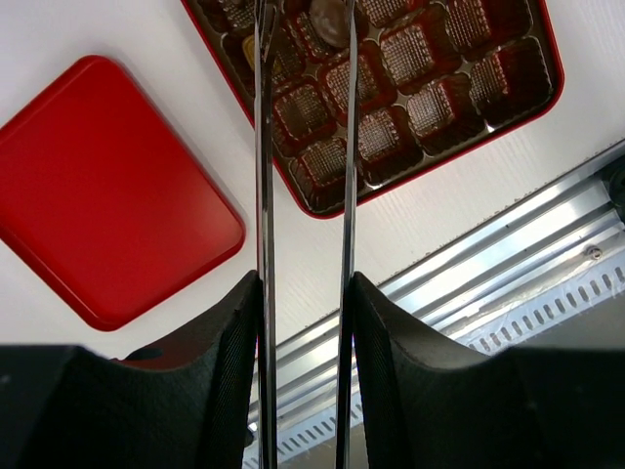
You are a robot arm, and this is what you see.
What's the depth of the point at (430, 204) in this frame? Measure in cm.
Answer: 31.9
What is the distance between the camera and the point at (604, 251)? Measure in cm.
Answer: 33.0
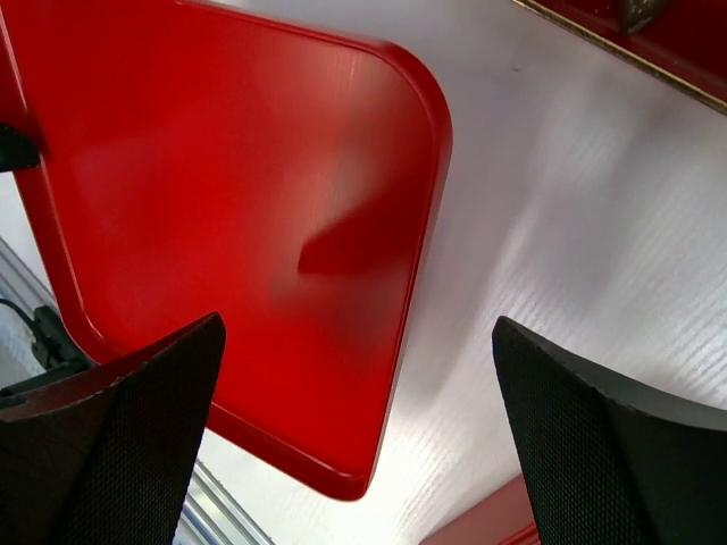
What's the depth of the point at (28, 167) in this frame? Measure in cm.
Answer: 18.9
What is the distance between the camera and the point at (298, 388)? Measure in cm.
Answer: 18.7
